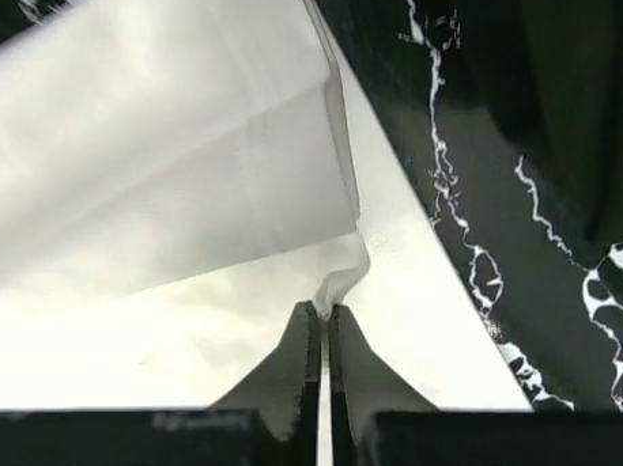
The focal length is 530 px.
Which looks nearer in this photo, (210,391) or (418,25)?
(418,25)

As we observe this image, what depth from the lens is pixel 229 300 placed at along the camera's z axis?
0.164 meters

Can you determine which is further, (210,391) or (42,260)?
(210,391)

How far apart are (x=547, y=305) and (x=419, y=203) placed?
73mm

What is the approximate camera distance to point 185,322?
16.4 cm

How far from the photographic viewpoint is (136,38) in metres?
0.129

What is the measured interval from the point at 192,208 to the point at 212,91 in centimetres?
3.2

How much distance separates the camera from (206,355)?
0.170 meters

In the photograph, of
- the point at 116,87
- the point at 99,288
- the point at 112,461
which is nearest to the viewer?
the point at 112,461

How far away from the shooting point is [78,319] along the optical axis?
155 millimetres

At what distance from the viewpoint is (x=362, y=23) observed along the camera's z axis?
140 millimetres

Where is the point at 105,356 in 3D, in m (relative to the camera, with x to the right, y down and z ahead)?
(-0.063, 0.038, 0.163)

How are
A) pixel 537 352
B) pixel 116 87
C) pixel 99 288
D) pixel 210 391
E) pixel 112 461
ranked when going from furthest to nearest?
pixel 537 352, pixel 210 391, pixel 99 288, pixel 116 87, pixel 112 461

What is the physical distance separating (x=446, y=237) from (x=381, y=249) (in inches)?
0.90

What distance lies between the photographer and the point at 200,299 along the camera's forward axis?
162mm

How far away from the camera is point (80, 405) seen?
16.9 centimetres

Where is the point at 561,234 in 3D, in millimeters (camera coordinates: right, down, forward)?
(88, 0, 183)

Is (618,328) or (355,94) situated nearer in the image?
(355,94)

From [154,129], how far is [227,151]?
0.019 metres

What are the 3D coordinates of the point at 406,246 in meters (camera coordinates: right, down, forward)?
(0.030, 0.004, 0.171)

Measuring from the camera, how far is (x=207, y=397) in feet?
0.582

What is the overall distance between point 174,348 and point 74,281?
37 millimetres

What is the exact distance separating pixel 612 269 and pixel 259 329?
135 mm
